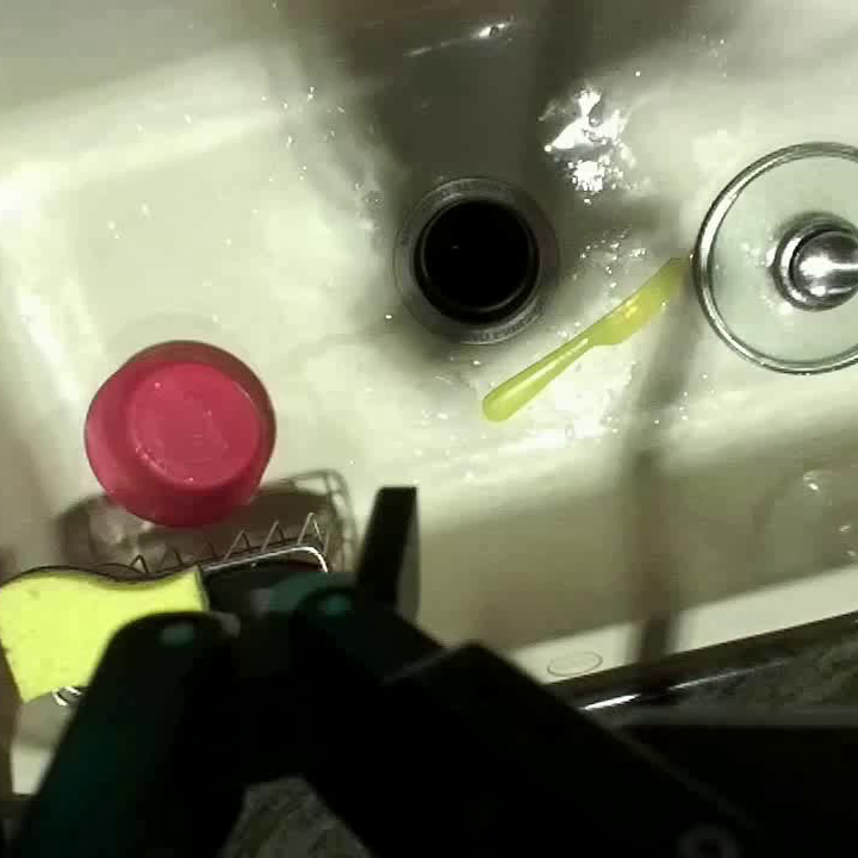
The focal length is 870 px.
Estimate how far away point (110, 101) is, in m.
0.550
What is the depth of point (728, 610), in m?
0.479
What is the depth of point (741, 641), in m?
0.469
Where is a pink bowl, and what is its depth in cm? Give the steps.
Position in the image: (181, 435)
Opposite edges: (144, 520), (213, 347)
Span in the image = √((213 - 144)² + (520 - 347)²) = 186 px
True span ≈ 13.0 cm
Distance from the camera = focal length × true span / span in the image = 870 × 13.0 / 186 = 60.8 cm
